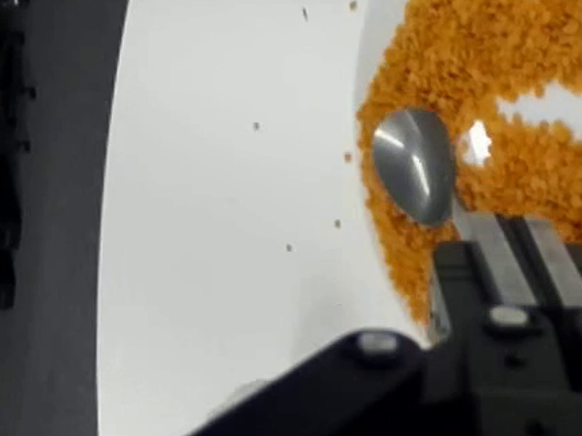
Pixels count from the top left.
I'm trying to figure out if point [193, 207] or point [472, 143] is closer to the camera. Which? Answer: Point [472, 143] is nearer.
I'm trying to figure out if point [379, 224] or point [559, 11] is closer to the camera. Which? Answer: Point [559, 11] is nearer.
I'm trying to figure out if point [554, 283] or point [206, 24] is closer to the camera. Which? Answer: Point [554, 283] is nearer.
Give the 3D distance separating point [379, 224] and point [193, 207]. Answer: Around 26 centimeters, point to point.
